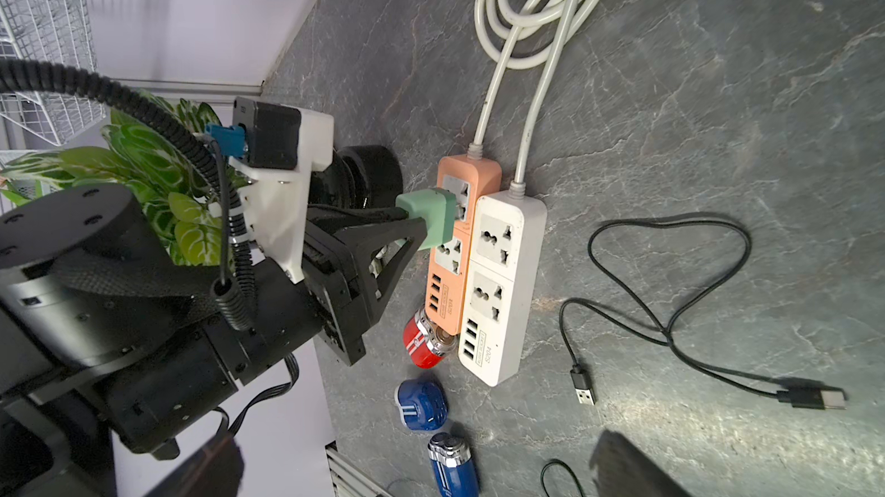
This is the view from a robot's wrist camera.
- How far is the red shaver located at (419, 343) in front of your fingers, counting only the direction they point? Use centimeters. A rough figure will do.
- 26 centimeters
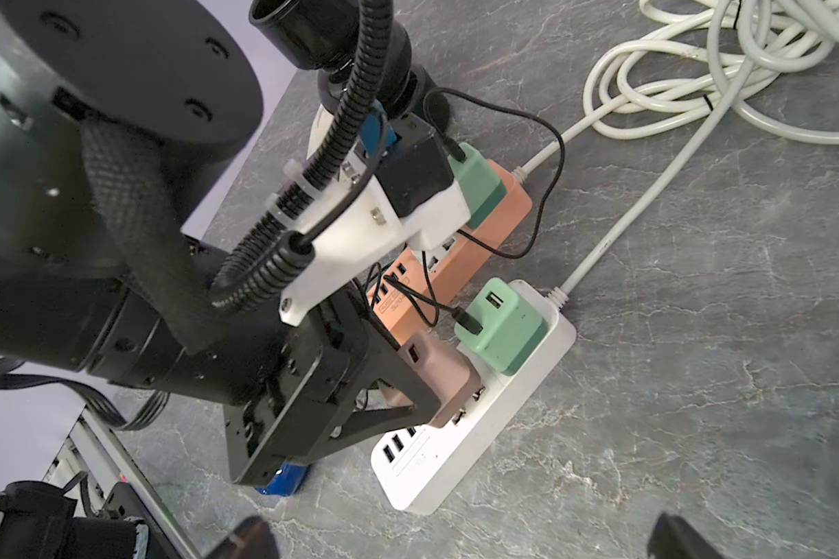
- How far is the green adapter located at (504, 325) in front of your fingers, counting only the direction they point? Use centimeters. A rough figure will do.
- 16 centimeters
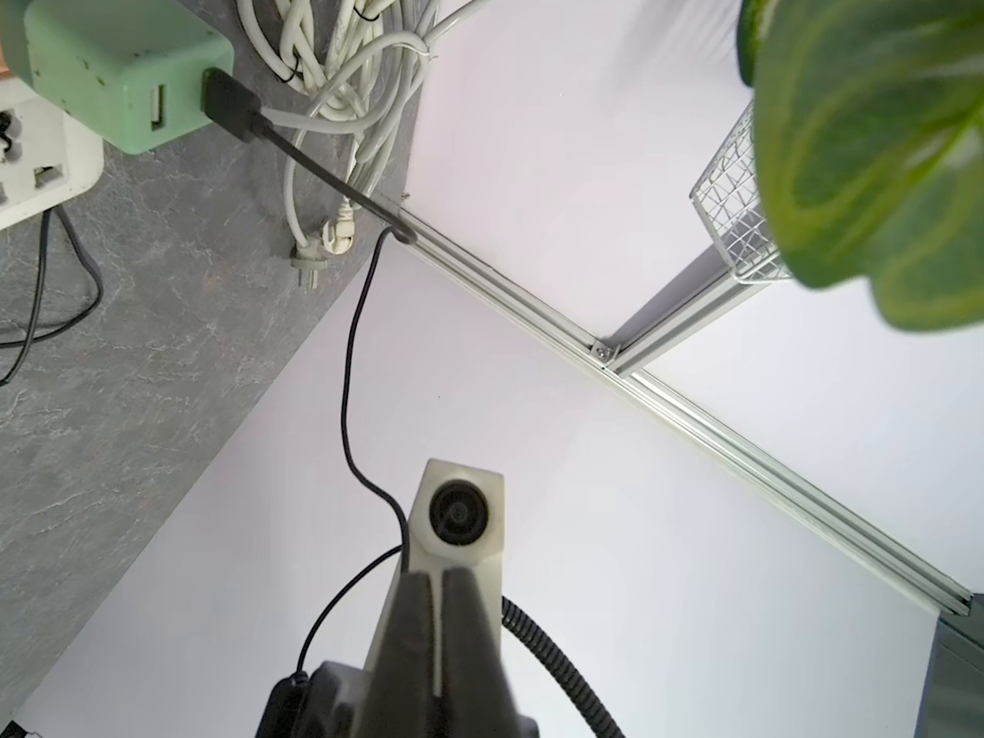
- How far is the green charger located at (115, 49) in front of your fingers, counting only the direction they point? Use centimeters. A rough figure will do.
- 8 centimeters
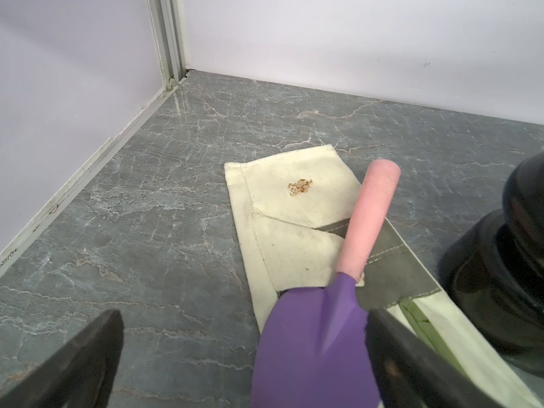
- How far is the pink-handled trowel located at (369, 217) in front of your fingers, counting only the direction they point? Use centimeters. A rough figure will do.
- 10 centimeters
